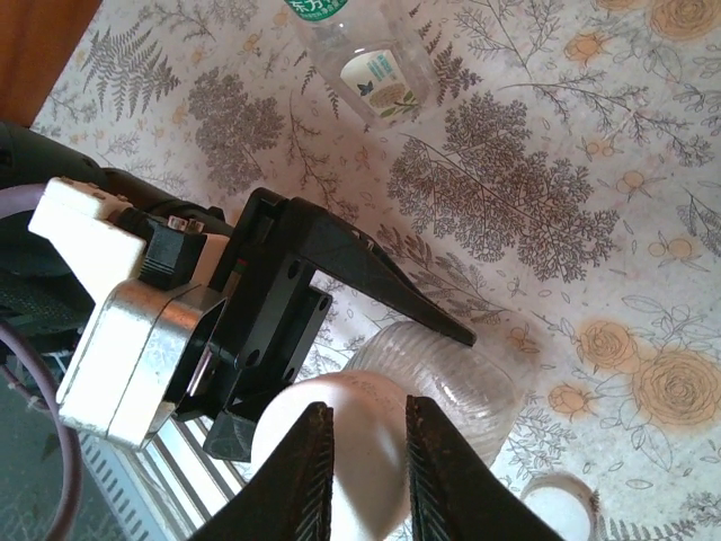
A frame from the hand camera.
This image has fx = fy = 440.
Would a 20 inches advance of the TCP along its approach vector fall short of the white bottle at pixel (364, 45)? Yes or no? no
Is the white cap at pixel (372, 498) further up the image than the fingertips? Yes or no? no
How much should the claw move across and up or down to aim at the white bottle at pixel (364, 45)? 0.1 inches to the left, then 3.0 inches up
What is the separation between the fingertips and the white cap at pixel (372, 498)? roughly 0.6 inches
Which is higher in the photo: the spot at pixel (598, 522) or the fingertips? the fingertips
